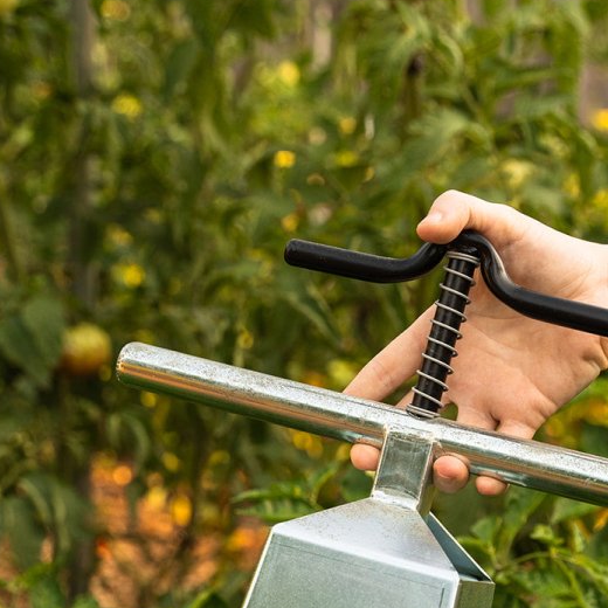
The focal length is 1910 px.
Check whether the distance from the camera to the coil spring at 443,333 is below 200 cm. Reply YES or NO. YES.
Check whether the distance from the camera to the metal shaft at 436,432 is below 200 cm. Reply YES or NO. YES.
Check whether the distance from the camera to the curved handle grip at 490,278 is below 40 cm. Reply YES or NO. NO.
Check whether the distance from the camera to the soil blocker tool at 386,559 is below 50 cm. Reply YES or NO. NO.
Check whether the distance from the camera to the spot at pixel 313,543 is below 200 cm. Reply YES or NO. YES.
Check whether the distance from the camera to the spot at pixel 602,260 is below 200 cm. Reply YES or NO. YES.
